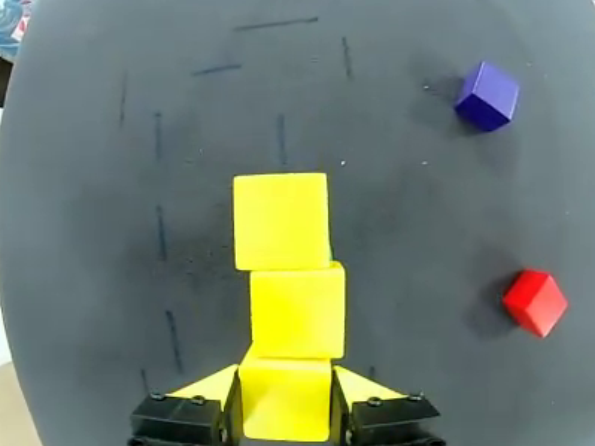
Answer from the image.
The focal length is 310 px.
Toward the red cube at (x=533, y=300), the yellow cube at (x=281, y=215) must move in the image in this vertical direction: down.
Moving the yellow cube at (x=281, y=215) over to the red cube at (x=533, y=300) requires a horizontal shift in the frame to the right.
The horizontal direction the small purple cube at (x=486, y=102) must move in the image to reach the yellow cube at (x=281, y=215) is left.
Vertical direction in the photo, the small purple cube at (x=486, y=102) to the yellow cube at (x=281, y=215): down.
the yellow cube at (x=281, y=215) is the destination; in depth from the camera, the red cube at (x=533, y=300) goes closer
versus the yellow cube at (x=281, y=215), the small purple cube at (x=486, y=102) in camera depth: farther
